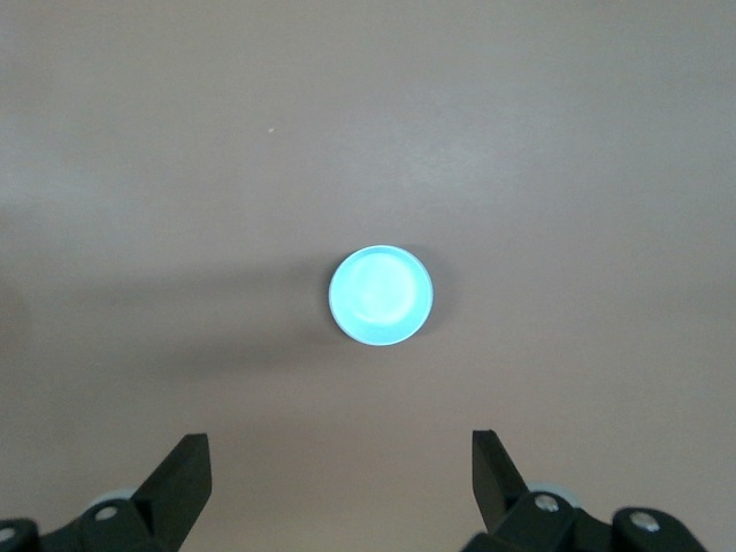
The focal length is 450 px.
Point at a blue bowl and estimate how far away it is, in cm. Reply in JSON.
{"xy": [382, 284], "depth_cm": 55.6}
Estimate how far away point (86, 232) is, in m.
0.554
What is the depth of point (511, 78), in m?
0.528
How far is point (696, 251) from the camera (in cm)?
55.9
